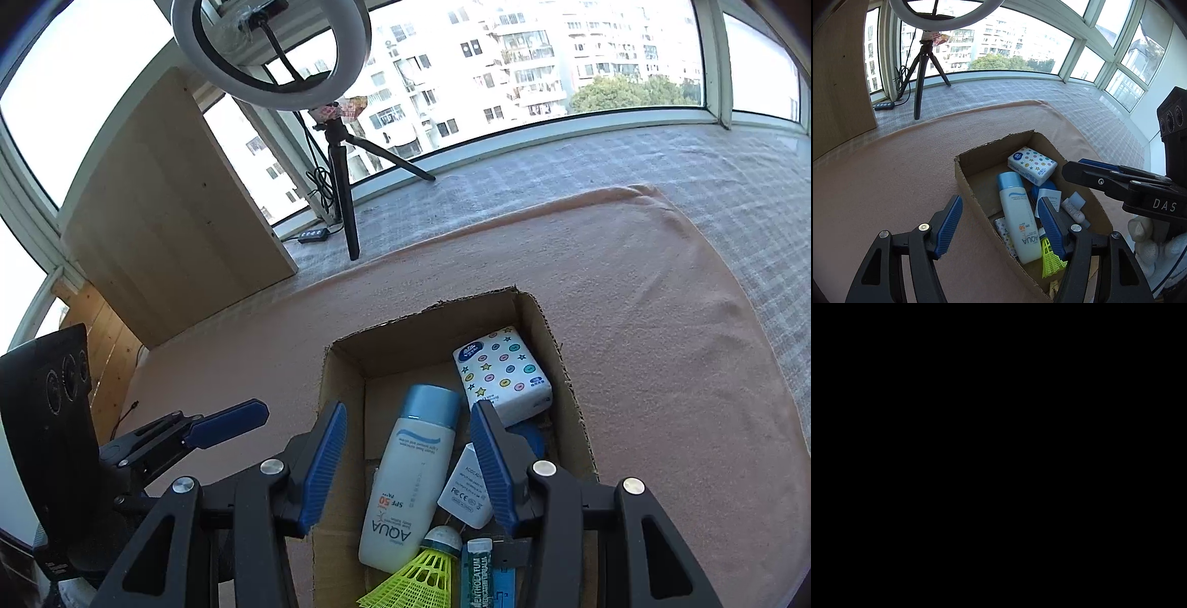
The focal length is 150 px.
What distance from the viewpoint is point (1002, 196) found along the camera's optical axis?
0.692 ft

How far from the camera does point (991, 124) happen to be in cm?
35.4

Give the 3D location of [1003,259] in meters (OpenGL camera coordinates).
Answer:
(0.004, -0.160, -0.176)

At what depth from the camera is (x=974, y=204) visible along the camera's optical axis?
17.7 cm

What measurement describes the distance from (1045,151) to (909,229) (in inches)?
10.78

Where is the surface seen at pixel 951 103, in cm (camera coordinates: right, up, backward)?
(-13.6, 13.7, -38.5)

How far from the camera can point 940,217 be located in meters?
0.081

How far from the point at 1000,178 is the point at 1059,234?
165mm

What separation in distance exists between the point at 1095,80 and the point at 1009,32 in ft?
3.793

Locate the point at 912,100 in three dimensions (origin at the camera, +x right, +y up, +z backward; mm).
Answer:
(-257, 153, -360)

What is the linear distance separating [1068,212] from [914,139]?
337 millimetres

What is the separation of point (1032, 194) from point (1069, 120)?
1.187 ft

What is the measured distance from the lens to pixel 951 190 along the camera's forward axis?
0.230 meters

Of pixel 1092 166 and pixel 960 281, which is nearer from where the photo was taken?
pixel 1092 166

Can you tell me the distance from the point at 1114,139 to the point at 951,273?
729 mm

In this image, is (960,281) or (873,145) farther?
(873,145)

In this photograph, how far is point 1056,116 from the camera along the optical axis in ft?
1.511

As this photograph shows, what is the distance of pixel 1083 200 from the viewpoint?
0.727 ft

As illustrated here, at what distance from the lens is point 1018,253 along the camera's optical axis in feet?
0.522

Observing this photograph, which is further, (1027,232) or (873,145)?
(873,145)

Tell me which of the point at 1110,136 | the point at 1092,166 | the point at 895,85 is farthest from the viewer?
the point at 1110,136

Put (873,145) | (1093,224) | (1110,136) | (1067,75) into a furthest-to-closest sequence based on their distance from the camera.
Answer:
1. (1067,75)
2. (1110,136)
3. (873,145)
4. (1093,224)

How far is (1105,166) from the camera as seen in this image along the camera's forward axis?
0.134 meters
